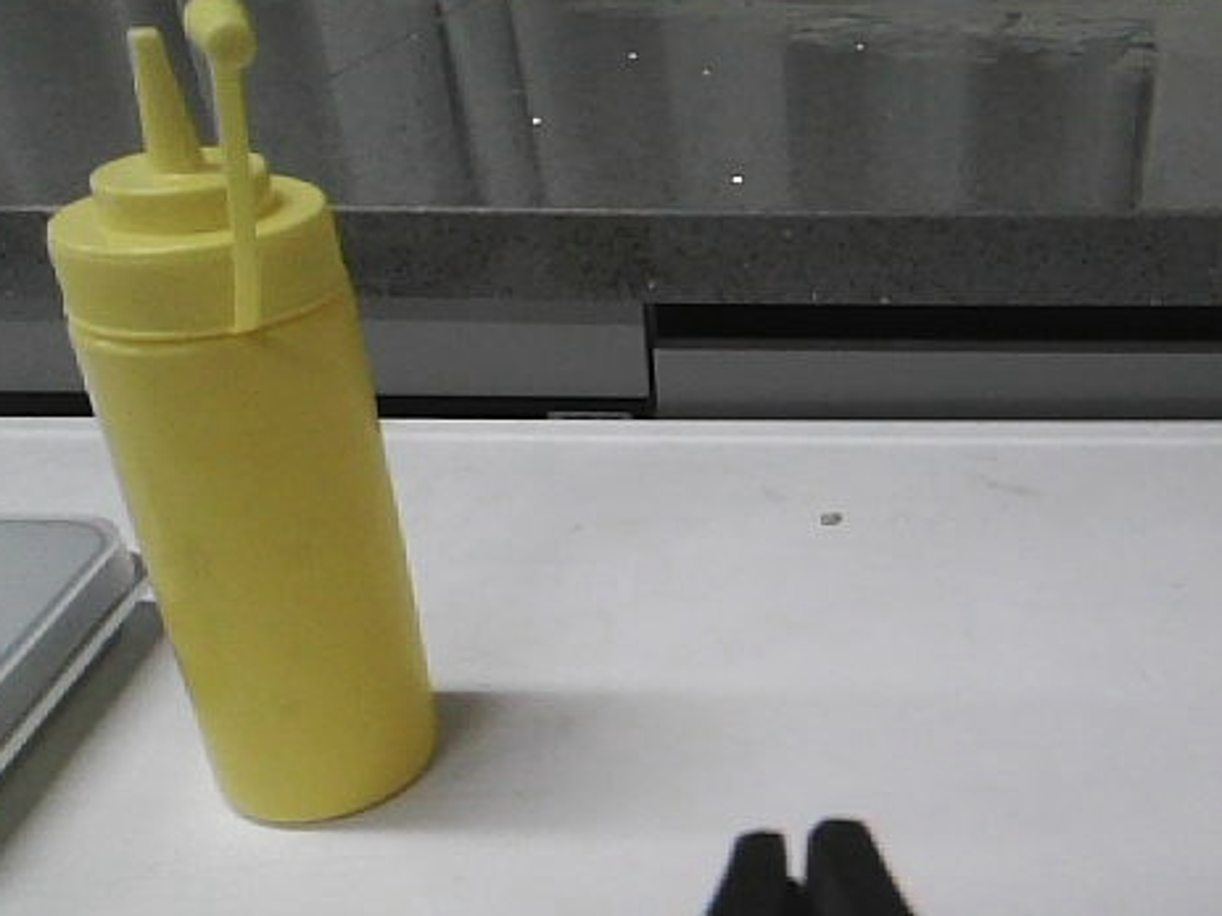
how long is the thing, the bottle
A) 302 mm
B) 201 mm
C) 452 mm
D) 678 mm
B) 201 mm
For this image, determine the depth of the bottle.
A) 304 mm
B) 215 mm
A) 304 mm
